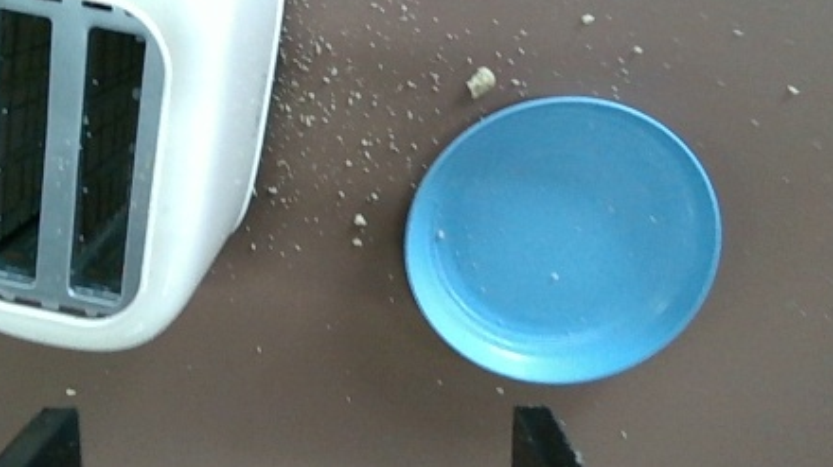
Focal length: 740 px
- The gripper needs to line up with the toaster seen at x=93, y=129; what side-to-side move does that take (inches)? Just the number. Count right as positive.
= -4.1
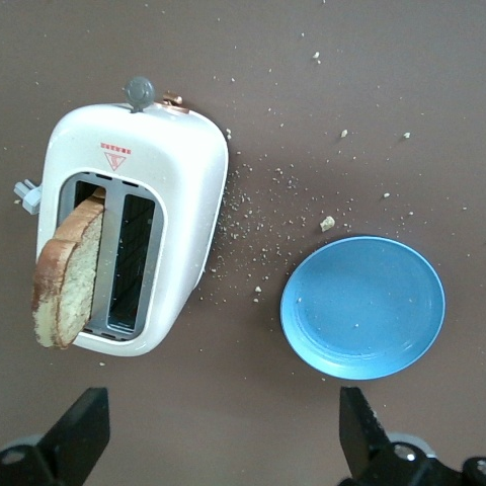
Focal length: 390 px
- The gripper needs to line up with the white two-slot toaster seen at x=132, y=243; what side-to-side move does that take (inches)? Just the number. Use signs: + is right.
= -3.9
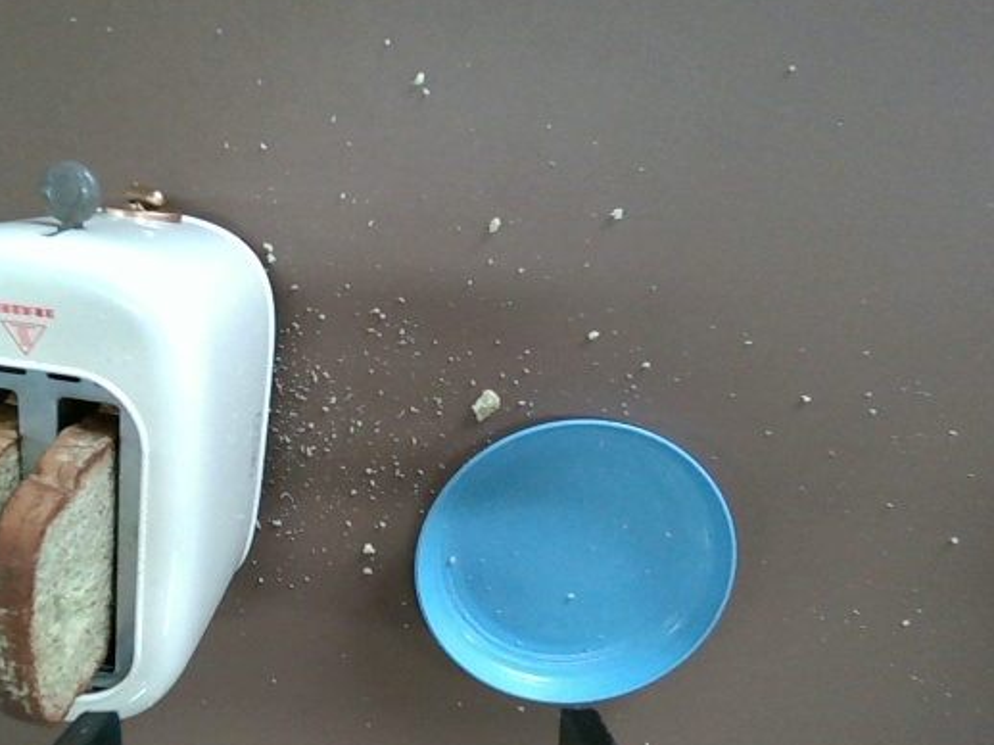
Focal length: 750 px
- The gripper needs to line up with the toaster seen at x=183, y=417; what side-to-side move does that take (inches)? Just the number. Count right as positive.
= -2.8
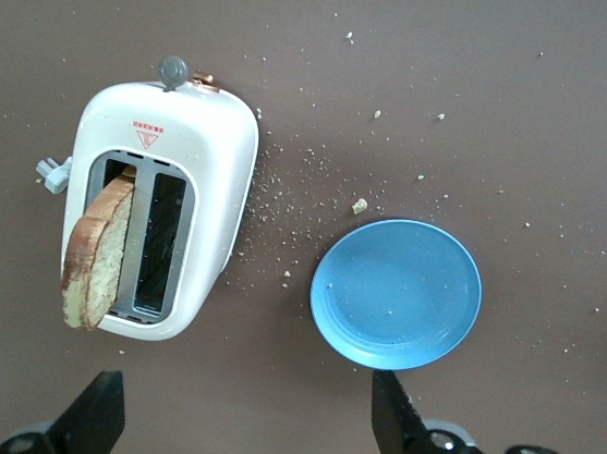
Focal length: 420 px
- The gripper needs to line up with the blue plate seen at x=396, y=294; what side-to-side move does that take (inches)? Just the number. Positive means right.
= +6.1
